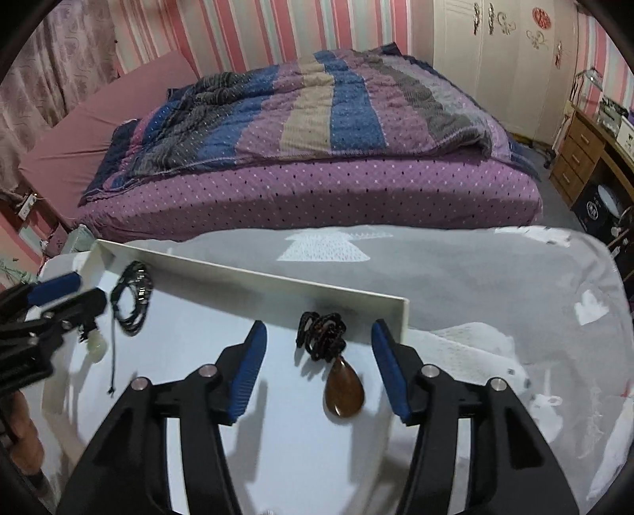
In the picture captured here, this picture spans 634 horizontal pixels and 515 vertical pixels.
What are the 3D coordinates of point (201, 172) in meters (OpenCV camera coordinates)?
(-0.416, -0.313, 0.764)

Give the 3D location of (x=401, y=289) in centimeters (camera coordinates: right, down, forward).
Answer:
(6.1, 2.2, 17.1)

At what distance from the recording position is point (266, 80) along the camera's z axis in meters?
1.043

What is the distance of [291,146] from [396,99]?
52.3 centimetres

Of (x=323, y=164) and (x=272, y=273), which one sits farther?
(x=323, y=164)

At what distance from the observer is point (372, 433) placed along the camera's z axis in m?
0.121

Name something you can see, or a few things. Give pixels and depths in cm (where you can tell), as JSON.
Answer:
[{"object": "brown teardrop pendant", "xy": [343, 390], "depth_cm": 13.0}, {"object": "dark beaded cord", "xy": [322, 335]}, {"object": "grey cloth", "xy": [455, 285], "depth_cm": 16.6}]

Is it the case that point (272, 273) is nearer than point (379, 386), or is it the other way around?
point (379, 386)

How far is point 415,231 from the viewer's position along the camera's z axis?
202 mm

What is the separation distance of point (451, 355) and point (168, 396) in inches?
6.44

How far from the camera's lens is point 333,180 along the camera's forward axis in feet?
2.214

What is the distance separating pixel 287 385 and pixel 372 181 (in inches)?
24.47

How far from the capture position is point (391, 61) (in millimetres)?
1301

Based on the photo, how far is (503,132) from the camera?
627mm

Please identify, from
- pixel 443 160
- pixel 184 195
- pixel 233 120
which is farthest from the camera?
pixel 233 120

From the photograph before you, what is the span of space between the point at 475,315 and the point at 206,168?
87.0 cm

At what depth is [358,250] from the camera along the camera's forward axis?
0.643 feet

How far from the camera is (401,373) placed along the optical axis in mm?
78
